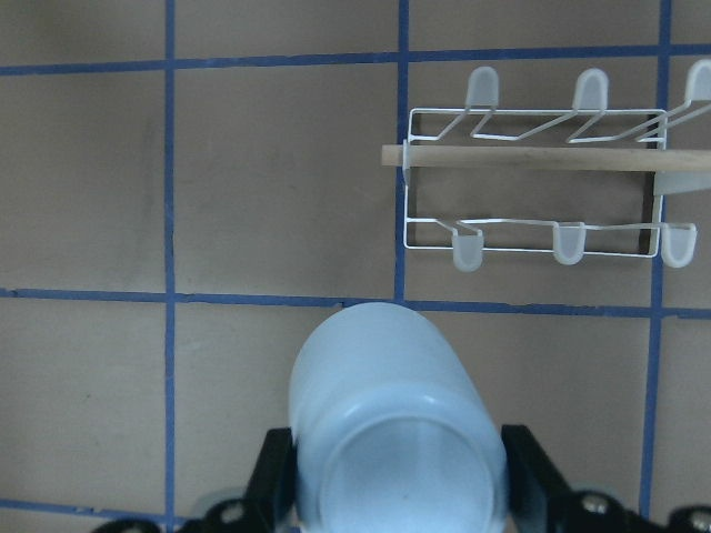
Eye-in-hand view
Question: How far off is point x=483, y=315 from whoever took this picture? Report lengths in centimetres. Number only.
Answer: 50.0

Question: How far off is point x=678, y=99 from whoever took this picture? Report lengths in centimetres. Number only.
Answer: 46.6

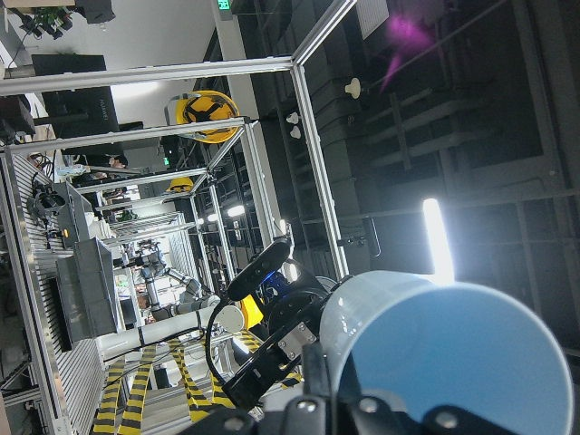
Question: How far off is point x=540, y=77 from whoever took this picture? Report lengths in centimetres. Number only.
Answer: 260.8

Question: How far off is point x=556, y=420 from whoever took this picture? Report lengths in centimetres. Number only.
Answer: 14.2

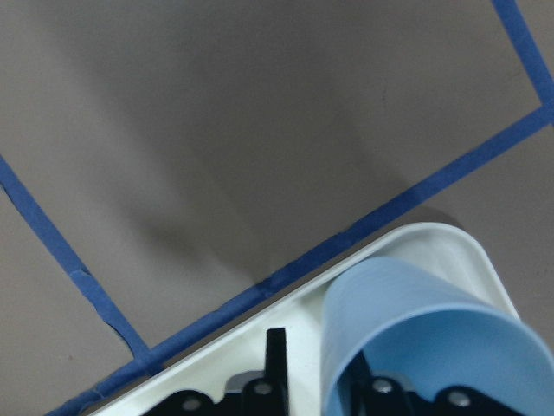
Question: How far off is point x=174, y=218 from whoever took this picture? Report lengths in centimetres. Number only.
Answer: 19.3

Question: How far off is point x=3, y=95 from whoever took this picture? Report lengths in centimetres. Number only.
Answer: 17.8

